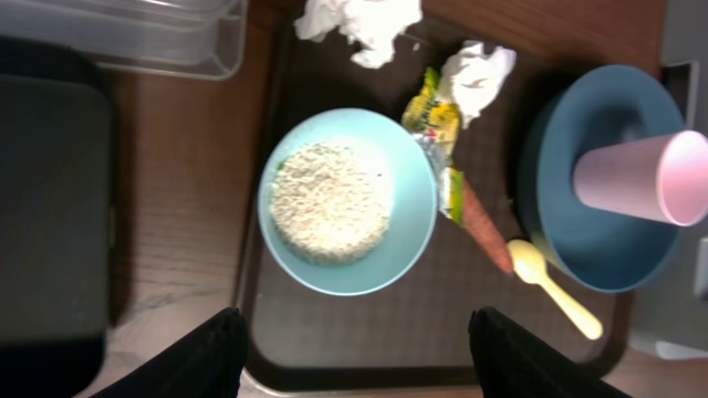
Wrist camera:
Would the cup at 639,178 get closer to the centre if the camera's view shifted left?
no
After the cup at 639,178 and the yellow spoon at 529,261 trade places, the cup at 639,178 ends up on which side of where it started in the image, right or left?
left
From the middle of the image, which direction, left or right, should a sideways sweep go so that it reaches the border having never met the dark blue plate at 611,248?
left
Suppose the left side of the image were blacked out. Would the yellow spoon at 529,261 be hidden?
no
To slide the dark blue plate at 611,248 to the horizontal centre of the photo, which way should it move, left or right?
left
